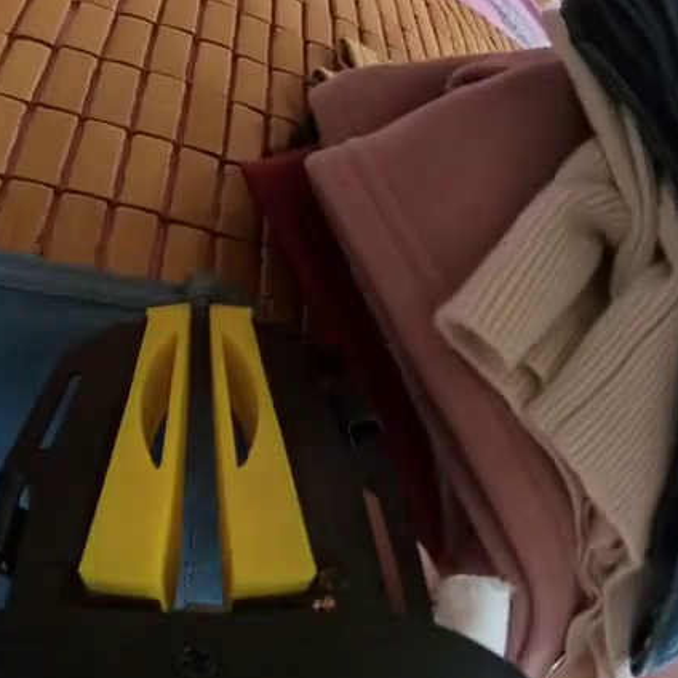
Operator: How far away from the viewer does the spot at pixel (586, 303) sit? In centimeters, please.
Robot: approximately 11 centimetres
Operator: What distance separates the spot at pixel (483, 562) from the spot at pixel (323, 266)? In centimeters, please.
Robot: approximately 11 centimetres
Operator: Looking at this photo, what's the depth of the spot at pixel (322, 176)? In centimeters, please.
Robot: approximately 13 centimetres
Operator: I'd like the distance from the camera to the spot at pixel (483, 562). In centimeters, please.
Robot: approximately 12 centimetres
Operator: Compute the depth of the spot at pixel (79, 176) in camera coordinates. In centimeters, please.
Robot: approximately 15 centimetres
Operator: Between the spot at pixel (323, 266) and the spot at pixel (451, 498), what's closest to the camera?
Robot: the spot at pixel (451, 498)
